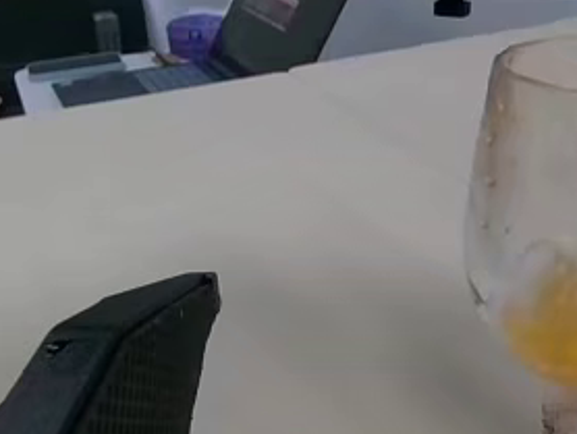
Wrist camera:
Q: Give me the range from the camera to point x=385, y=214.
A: 50.6 cm
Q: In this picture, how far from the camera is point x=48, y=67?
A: 107.7 cm
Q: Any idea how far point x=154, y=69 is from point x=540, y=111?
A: 91.2 cm
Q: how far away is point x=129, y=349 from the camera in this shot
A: 7.8 cm
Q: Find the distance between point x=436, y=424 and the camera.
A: 33.5 cm
